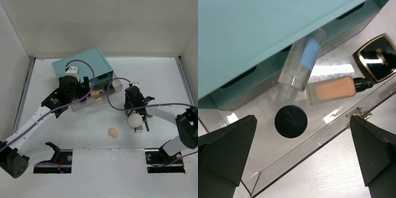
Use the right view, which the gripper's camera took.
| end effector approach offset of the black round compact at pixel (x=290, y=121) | 3.5 cm |
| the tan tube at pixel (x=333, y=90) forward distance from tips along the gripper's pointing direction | 7.7 cm |
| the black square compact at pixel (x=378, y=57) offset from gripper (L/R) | right by 11.3 cm |
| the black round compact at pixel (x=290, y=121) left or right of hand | left |
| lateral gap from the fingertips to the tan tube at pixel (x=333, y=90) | right by 3.8 cm |
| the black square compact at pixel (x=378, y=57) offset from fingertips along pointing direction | 13.4 cm |
